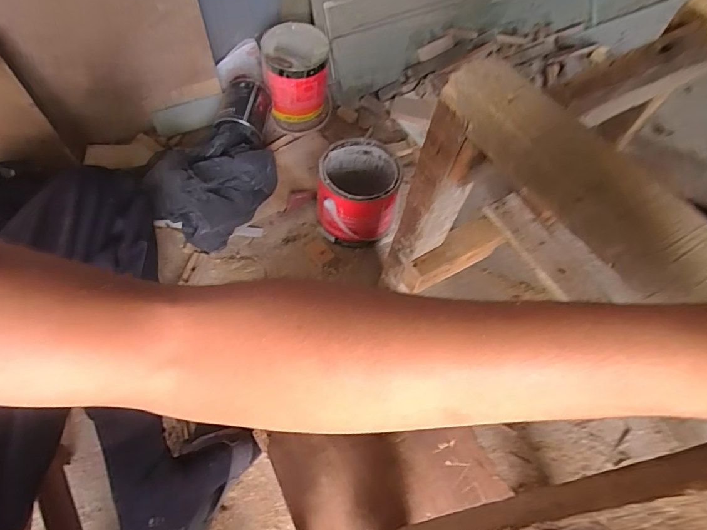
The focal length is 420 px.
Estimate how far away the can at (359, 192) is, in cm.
81.7
